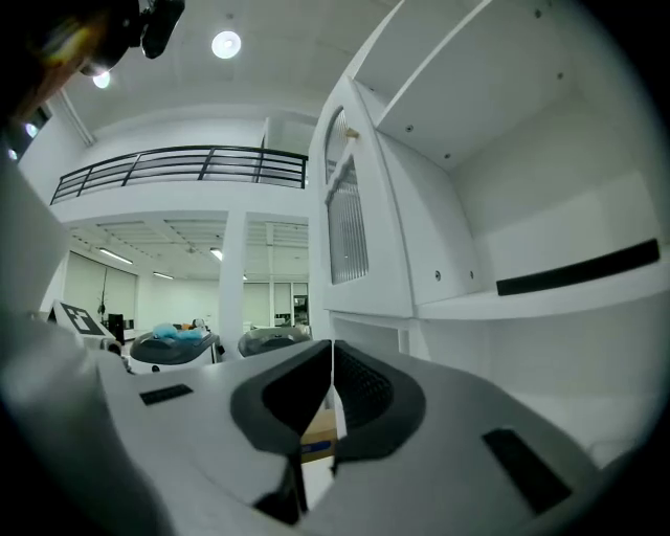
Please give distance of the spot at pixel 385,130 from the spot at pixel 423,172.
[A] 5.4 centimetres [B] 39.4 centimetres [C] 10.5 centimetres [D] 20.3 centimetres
[C]
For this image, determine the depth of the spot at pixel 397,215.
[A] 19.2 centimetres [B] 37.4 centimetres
[A]
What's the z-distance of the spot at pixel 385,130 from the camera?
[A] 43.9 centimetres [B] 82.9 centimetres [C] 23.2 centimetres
[C]
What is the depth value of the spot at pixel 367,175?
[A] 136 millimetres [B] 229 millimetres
[B]
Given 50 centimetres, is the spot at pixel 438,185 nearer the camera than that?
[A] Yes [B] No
[A]
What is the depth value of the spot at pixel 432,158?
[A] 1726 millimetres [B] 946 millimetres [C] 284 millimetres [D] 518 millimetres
[C]
